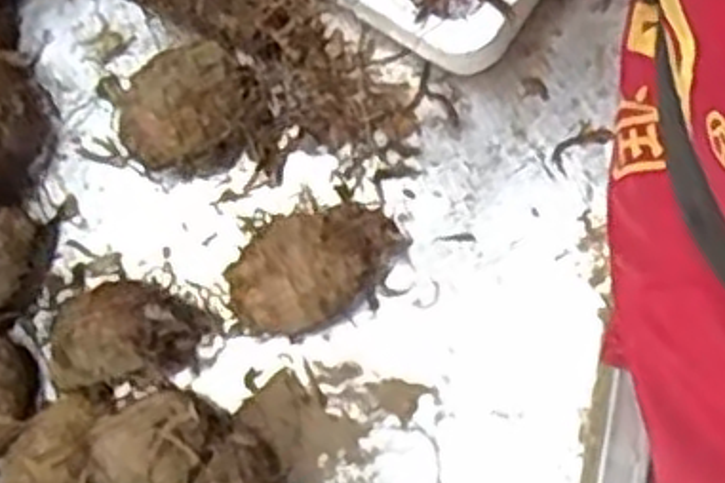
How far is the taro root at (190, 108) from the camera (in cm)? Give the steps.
Edges: (116, 115), (265, 115)
Real size ≈ 6.4 cm
Size in pixels = 265 - 116 = 149 px
Focal length ≈ 1100 px
Distance from the camera = focal length · real size / size in pixels = 1100 · 6.4 / 149 = 47.2 cm
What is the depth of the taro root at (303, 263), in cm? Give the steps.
Edges: (226, 272), (387, 271)
Real size ≈ 6.8 cm
Size in pixels = √((387 - 226)² + (272 - 271)²) = 161 px
Distance from the camera = focal length · real size / size in pixels = 1100 · 6.8 / 161 = 46.5 cm
